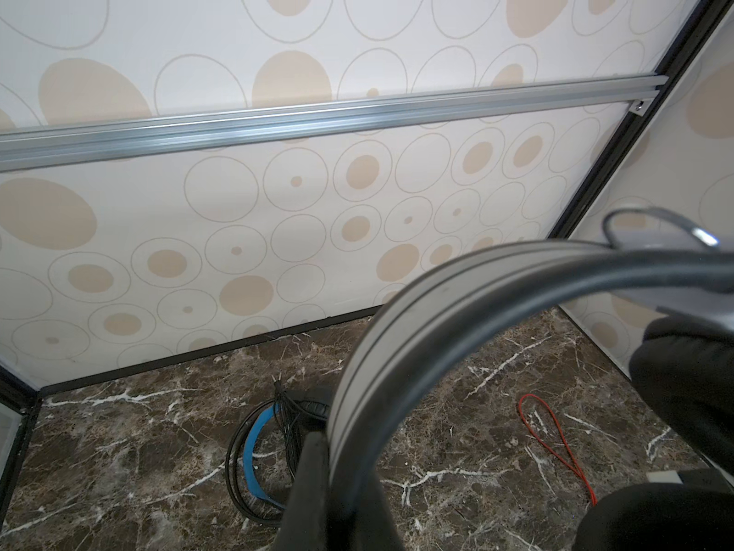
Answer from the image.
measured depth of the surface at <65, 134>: 11.6 inches.
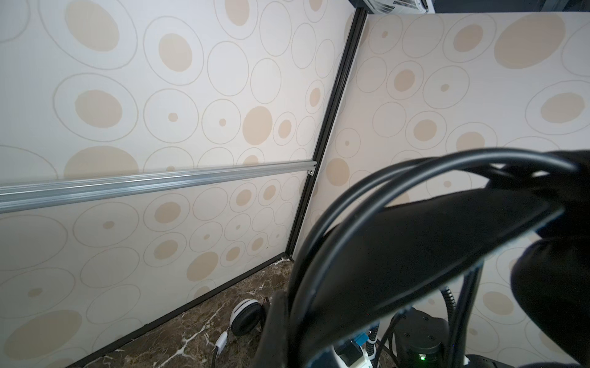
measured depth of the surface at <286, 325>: 2.6 inches.
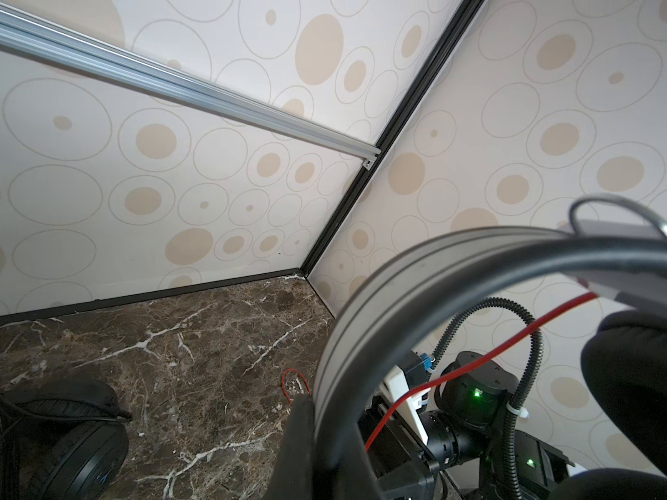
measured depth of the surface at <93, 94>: 13.5 inches.
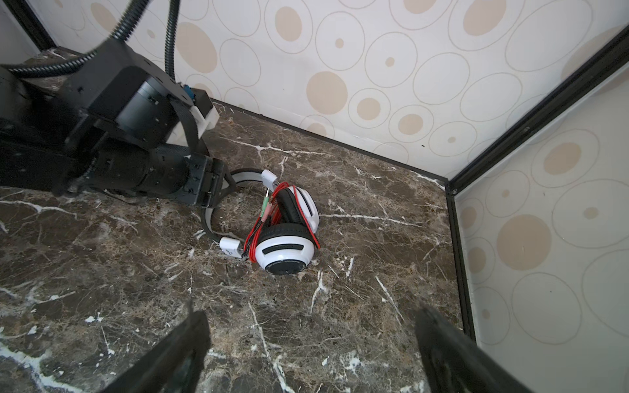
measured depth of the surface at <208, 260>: 15.3 inches.
